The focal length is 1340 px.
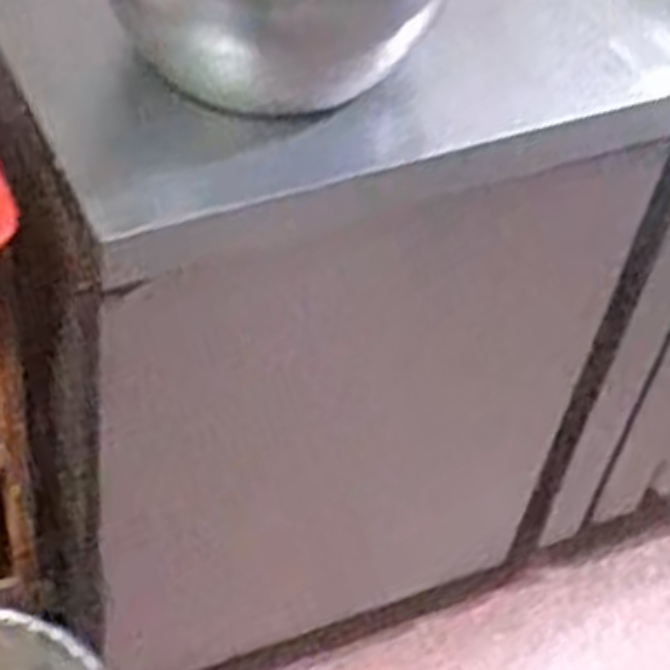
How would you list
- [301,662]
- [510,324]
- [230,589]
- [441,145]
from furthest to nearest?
[301,662] > [230,589] > [510,324] > [441,145]

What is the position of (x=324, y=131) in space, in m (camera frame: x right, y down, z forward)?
(-0.008, -0.146, 0.965)

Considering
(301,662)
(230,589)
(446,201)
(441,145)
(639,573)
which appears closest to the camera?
(441,145)

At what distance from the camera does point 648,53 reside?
1055 millimetres

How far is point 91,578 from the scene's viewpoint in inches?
51.61

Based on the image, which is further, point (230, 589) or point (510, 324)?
point (230, 589)

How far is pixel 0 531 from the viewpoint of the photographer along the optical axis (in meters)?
1.282

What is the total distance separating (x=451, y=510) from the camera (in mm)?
1407

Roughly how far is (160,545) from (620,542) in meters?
0.680

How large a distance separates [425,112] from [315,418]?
1.287 ft

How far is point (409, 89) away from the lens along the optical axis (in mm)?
990

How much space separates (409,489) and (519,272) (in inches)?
11.42

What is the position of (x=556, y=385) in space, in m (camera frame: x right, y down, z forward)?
(0.210, 0.049, 1.312)

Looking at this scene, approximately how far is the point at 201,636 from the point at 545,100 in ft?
2.280

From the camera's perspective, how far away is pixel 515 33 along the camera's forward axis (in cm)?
104.8

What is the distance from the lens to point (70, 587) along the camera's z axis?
4.312ft

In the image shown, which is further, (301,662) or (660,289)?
(301,662)

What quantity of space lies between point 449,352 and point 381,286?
12.2 centimetres

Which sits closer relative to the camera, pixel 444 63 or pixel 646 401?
pixel 444 63

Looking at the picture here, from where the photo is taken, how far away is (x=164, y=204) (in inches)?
36.50

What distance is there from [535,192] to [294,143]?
25.7 cm

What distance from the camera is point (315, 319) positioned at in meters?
1.192

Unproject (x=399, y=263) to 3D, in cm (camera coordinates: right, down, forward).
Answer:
(5.4, -6.1, 115.7)
